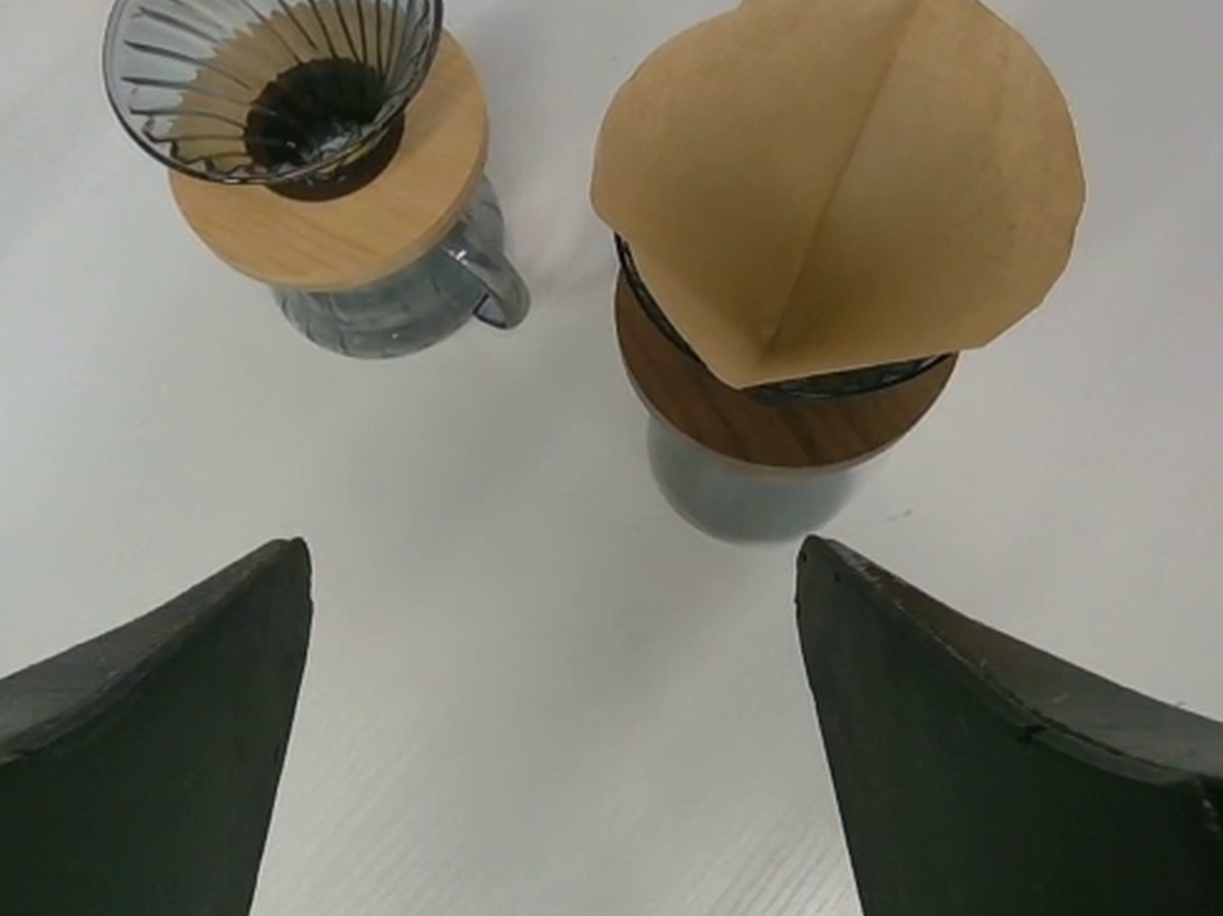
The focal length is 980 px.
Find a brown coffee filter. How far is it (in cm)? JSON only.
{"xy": [837, 178], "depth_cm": 25.7}
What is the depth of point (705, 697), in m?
0.387
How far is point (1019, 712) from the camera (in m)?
0.081
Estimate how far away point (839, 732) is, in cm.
12.7
